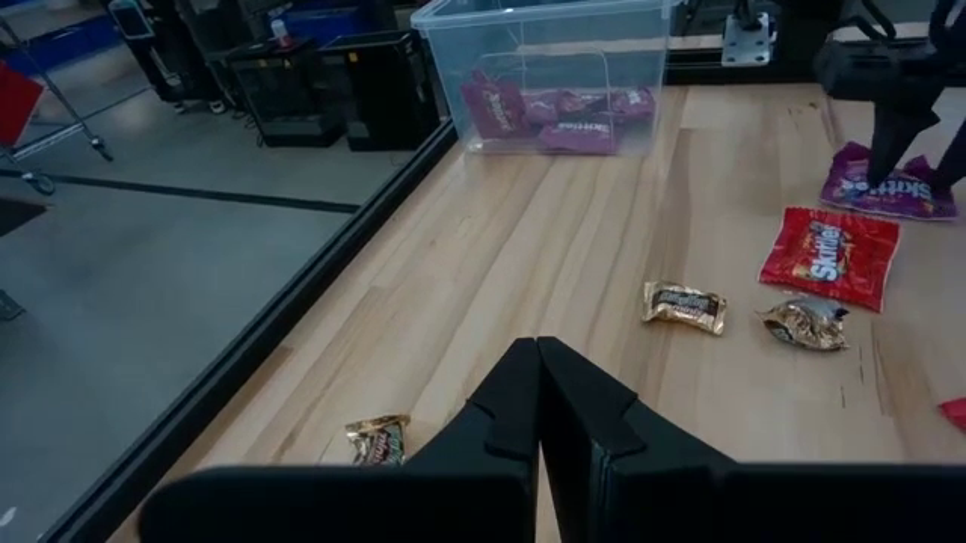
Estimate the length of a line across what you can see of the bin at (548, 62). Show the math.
Actual span ~ 21.8 cm
Endpoints: (439, 77), (661, 77)
Apparent span = 661 - 439 = 222 px
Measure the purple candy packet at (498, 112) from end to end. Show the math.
Actual span ~ 7.0 cm
Endpoints: (483, 74), (509, 137)
Apparent span = sqrt((509 - 483)**2 + (137 - 74)**2) = 68 px
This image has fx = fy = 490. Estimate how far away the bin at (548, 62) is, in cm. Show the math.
Depth = focal length * actual span / apparent span = 490 * 21.8 / 222 = 48.1 cm
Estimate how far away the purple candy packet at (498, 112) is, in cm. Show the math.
Depth = focal length * actual span / apparent span = 490 * 7.0 / 68 = 50.4 cm
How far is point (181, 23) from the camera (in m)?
3.344
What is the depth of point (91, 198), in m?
2.865
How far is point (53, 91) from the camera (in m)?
3.191
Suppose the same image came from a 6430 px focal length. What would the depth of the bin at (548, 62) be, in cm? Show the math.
Depth = focal length * actual span / apparent span = 6430 * 21.8 / 222 = 631.4 cm
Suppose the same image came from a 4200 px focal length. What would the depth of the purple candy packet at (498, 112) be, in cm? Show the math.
Depth = focal length * actual span / apparent span = 4200 * 7.0 / 68 = 432.4 cm
